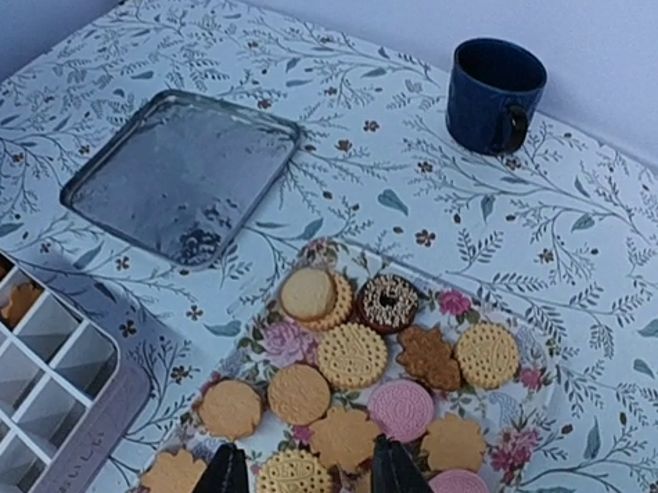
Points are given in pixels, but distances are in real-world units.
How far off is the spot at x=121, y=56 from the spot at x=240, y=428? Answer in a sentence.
The spot at x=240, y=428 and the spot at x=121, y=56 sit about 51.0 centimetres from each other.
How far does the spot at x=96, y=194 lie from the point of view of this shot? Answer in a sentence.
Along the camera's viewing axis, the spot at x=96, y=194 is 41.1 centimetres out.
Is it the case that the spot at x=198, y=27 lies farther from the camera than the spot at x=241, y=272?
Yes.
